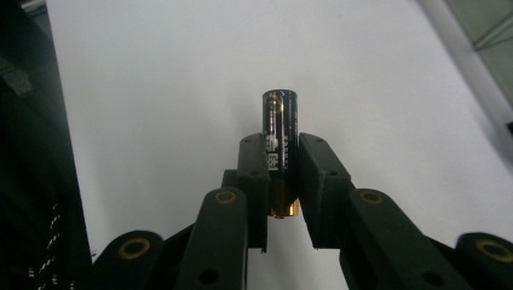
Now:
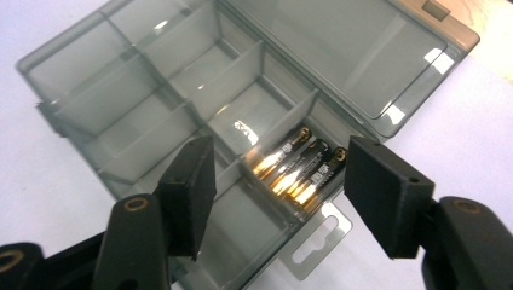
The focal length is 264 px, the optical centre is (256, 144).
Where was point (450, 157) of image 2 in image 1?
out of view
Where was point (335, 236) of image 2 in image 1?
out of view
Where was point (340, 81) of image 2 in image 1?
out of view
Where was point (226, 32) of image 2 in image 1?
out of view
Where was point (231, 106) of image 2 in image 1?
out of view
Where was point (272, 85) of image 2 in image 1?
out of view
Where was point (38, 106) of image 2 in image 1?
out of view
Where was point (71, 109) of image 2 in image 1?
out of view
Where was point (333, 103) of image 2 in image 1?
out of view
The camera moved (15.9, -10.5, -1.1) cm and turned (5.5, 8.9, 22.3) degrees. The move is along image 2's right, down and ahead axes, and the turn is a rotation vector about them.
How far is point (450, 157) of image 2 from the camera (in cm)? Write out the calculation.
Match in image 1: out of view, so can't triangulate
Depth ≈ 18.6 cm
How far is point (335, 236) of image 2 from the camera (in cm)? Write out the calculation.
Match in image 1: out of view, so can't triangulate
Depth ≈ 13.9 cm
